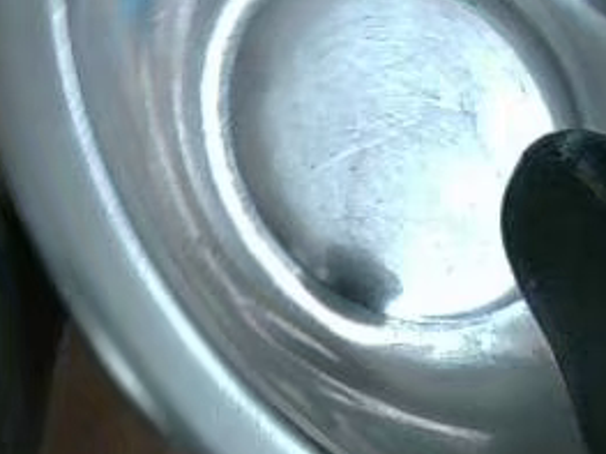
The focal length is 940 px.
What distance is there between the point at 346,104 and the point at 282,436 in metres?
0.07

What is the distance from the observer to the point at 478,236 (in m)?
0.13

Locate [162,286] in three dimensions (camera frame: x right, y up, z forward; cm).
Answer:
(-1.0, -0.4, 7.0)

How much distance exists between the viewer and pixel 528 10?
0.14 meters

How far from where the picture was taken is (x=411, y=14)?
0.14 meters

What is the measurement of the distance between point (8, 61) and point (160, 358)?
0.082ft

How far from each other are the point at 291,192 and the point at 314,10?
0.03 meters

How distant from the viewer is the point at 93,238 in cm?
6.9

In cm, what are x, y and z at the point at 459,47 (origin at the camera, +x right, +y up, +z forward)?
(2.3, 2.7, 13.9)

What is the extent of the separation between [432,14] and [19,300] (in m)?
0.09

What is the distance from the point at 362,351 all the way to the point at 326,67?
0.04 metres

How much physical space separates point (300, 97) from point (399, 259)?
0.03 meters

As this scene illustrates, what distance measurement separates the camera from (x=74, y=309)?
0.229ft

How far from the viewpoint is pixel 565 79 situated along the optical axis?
0.469 ft

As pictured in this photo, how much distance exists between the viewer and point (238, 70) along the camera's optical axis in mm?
123

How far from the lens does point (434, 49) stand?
0.14m

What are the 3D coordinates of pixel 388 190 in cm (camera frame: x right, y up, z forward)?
(1.2, 0.5, 13.0)

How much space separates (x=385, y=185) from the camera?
13.0 centimetres
